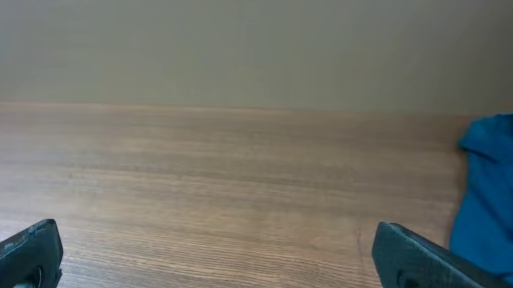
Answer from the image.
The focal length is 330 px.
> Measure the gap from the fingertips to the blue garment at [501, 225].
Distance is 14.1 in.
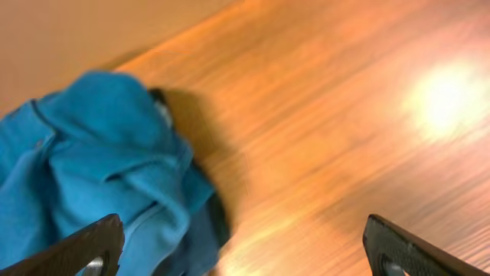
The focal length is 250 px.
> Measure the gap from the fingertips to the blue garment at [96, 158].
Distance is 8.0 in.
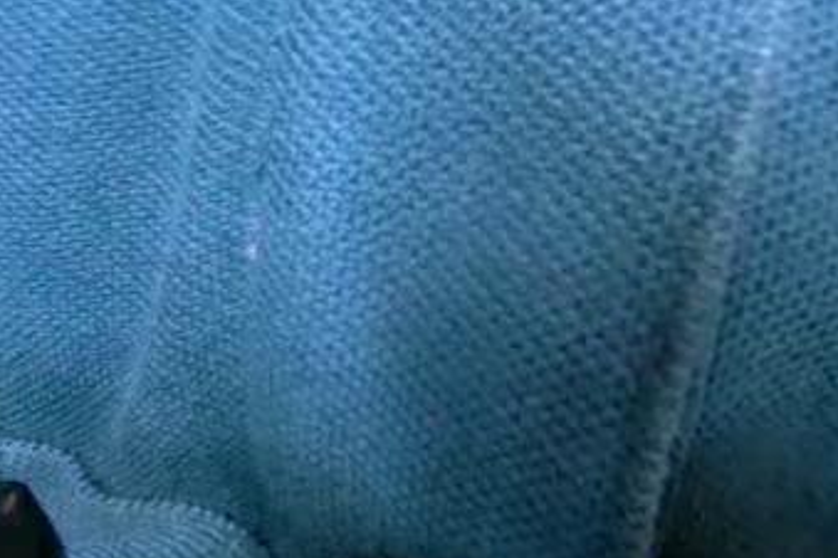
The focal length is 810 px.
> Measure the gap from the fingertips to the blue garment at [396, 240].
Distance is 1.6 in.
